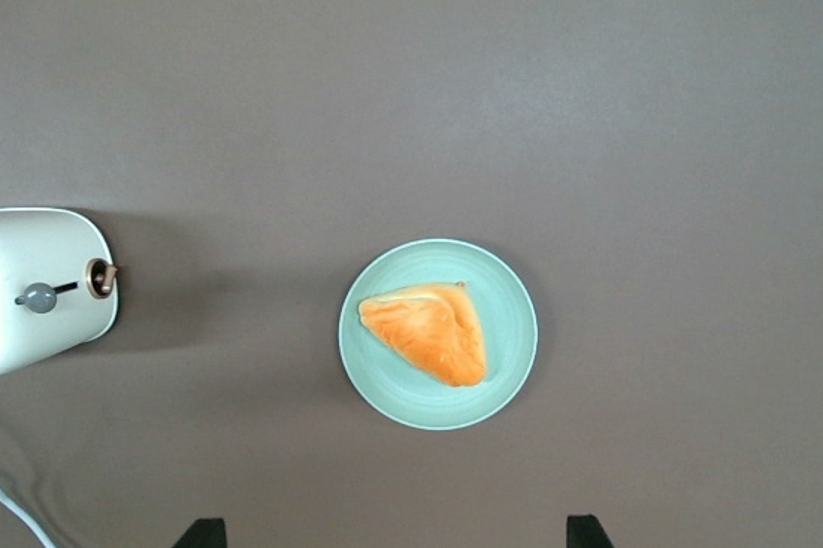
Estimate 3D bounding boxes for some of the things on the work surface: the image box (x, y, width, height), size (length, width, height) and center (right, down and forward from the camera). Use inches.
1. light green plate: [339, 239, 199, 191]; [7.7, 7.7, 0.6]; [1.1, 2.5, 23.2] in

